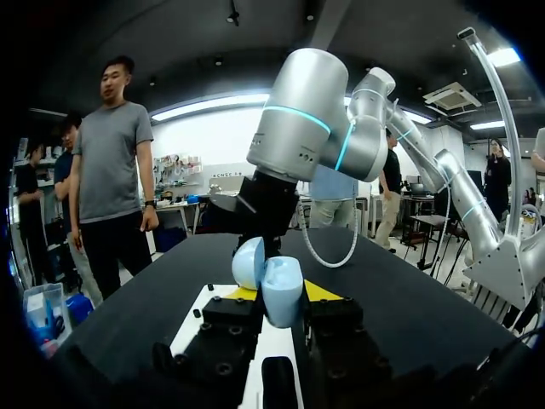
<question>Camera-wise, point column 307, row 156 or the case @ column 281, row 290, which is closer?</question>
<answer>case @ column 281, row 290</answer>
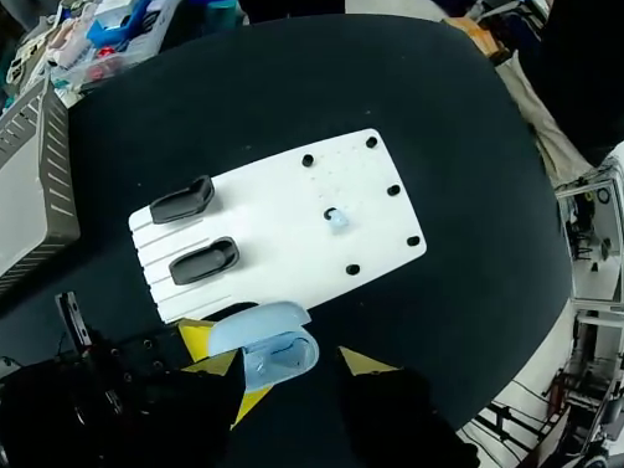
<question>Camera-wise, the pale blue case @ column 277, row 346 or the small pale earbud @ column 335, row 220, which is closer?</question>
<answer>pale blue case</answer>
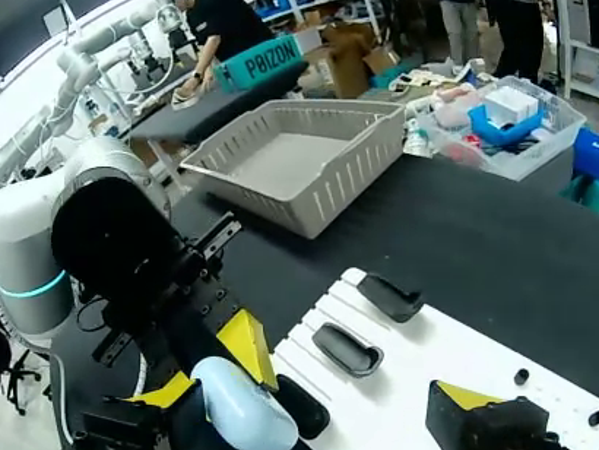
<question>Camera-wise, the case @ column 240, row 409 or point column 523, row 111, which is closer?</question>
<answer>case @ column 240, row 409</answer>
